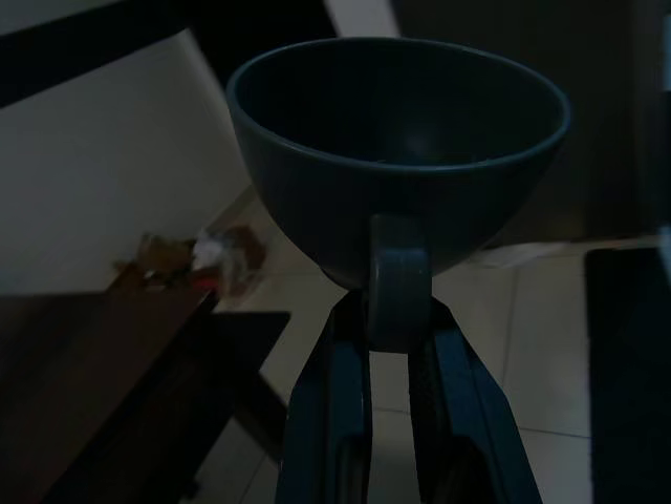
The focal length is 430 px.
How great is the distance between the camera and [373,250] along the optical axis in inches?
3.13

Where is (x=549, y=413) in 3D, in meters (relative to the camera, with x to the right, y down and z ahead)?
(0.394, 0.305, 0.782)

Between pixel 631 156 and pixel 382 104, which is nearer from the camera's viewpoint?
pixel 382 104

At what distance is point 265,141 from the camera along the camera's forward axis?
91 mm

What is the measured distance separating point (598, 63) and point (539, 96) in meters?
0.89

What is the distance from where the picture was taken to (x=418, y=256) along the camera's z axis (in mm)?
78

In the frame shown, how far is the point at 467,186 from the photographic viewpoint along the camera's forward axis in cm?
8.5

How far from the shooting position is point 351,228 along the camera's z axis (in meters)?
0.10

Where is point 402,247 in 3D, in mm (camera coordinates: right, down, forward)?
(12, 0, 79)

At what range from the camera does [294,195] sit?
0.317 ft

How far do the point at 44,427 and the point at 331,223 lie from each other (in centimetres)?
30.0

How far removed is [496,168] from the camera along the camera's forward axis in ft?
0.28

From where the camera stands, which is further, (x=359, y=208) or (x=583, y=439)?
(x=583, y=439)

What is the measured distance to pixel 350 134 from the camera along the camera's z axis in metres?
0.17

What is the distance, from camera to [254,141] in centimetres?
9.5

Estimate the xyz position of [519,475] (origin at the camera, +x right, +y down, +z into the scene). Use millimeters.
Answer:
(27, 33, 62)

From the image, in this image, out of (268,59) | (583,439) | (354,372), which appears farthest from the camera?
(583,439)

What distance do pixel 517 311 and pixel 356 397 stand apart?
1.00 meters

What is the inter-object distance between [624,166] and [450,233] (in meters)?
1.02

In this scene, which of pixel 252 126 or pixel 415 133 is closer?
pixel 252 126

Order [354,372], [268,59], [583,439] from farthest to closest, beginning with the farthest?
1. [583,439]
2. [268,59]
3. [354,372]

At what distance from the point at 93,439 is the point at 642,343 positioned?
3.010ft

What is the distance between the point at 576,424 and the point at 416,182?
0.85 m
